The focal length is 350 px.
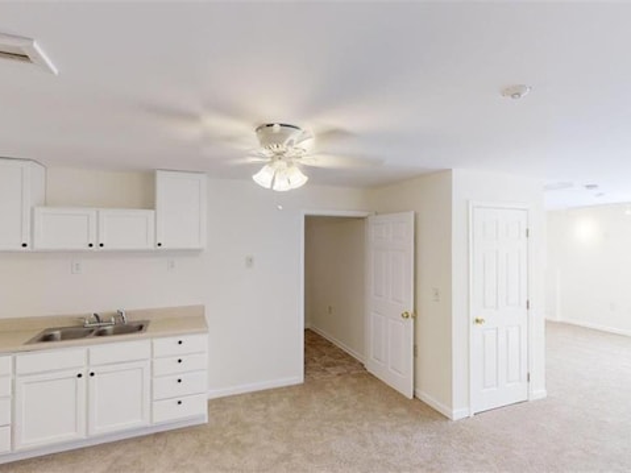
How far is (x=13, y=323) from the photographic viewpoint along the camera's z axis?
3.31 meters

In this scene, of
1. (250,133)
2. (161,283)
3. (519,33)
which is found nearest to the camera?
(519,33)

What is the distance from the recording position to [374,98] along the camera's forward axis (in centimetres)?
168

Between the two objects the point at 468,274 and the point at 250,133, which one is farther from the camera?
the point at 468,274

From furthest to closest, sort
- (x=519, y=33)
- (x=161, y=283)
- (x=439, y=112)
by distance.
(x=161, y=283), (x=439, y=112), (x=519, y=33)

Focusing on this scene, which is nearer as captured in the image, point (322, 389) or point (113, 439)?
point (113, 439)

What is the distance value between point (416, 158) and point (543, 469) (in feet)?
8.26

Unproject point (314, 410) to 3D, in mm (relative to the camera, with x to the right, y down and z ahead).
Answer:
(-2, 1707, 3479)

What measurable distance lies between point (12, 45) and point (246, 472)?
9.06ft

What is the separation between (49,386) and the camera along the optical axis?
2874mm

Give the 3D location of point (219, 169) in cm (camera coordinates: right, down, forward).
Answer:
(-90, -64, 342)

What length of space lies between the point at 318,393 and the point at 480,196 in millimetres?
2677

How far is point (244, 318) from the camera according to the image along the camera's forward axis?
3.99 metres

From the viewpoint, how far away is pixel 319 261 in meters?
6.53

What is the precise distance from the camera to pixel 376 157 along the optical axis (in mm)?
2821

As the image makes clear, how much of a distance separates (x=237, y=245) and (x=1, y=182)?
201cm

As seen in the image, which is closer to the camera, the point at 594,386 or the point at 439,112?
the point at 439,112

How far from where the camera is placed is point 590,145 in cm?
243

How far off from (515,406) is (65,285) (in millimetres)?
4553

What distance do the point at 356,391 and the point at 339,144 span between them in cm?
278

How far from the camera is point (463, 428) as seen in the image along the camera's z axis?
10.1ft

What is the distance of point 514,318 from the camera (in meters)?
3.55

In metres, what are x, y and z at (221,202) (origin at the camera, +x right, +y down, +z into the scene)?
(-1.00, -0.37, 3.92)
